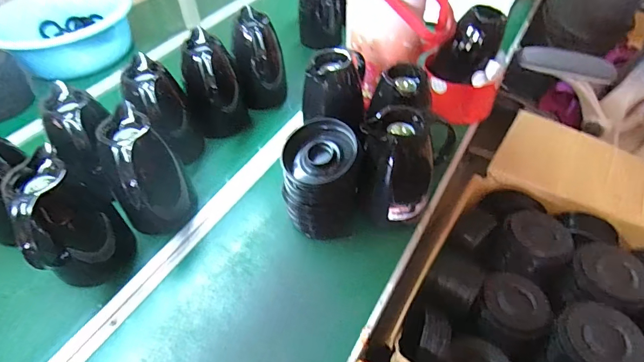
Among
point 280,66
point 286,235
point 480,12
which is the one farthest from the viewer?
point 280,66

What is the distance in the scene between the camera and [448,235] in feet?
2.398

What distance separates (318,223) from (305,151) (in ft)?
0.462

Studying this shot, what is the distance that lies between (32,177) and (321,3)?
792 millimetres

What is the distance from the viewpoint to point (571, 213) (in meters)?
0.808

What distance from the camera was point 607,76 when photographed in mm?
1077

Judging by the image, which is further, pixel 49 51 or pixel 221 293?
pixel 49 51

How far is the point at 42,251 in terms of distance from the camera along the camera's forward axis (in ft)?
1.716

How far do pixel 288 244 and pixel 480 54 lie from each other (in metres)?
0.571

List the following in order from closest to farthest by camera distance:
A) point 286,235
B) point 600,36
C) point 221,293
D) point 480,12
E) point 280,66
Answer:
point 221,293 → point 286,235 → point 480,12 → point 280,66 → point 600,36

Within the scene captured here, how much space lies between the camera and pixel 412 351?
592mm

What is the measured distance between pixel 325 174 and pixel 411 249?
0.203m

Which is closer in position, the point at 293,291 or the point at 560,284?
the point at 293,291

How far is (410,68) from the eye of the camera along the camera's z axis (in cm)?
68.8

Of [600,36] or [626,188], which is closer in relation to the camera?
[626,188]

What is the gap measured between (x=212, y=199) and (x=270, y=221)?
0.128 metres

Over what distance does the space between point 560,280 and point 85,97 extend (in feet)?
2.981

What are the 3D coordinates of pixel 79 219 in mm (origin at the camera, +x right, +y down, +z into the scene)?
(-389, 61, 618)

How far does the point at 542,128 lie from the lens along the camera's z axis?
0.875m

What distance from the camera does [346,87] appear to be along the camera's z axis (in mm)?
726

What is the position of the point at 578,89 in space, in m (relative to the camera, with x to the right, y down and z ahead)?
(0.737, -0.263, 1.108)

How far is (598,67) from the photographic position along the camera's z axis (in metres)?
1.083

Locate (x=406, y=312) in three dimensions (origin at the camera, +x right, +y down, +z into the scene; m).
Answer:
(0.136, 0.211, 0.620)
